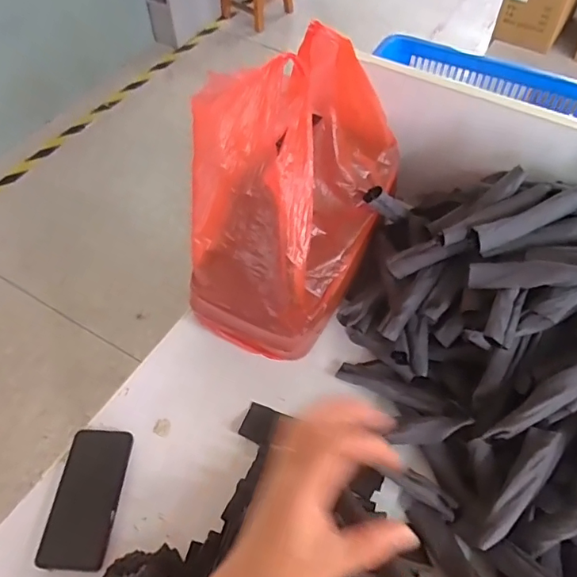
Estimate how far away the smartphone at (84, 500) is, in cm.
63.4
